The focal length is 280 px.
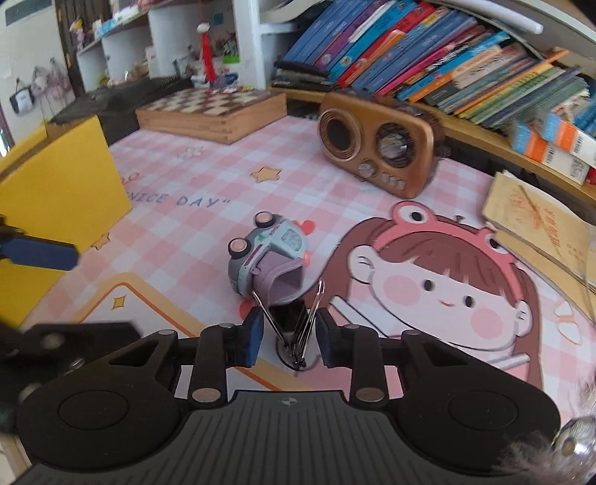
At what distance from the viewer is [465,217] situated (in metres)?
0.244

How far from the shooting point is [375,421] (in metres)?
0.047

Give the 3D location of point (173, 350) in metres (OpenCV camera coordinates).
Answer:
(-0.036, 0.032, 0.078)

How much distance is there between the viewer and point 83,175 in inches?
8.31

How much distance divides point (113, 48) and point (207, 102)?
2.717ft

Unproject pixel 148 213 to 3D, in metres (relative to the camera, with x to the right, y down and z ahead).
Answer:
(-0.151, -0.038, 0.274)

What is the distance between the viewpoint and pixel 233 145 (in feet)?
1.219

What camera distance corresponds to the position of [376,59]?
373 millimetres

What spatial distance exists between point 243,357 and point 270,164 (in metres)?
0.270

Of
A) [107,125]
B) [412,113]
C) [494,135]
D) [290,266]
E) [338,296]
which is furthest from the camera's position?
[107,125]

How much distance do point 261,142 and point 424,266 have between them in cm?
27.6

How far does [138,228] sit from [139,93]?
1.663 ft

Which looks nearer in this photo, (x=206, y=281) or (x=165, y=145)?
(x=206, y=281)

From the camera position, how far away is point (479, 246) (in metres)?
0.215

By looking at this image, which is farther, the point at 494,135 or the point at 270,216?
the point at 494,135

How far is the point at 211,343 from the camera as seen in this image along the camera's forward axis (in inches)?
3.22

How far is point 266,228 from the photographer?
0.184 m

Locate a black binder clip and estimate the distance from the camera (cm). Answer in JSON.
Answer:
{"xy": [292, 328], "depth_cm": 16.5}

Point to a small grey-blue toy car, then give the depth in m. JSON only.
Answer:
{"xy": [268, 254], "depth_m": 0.173}
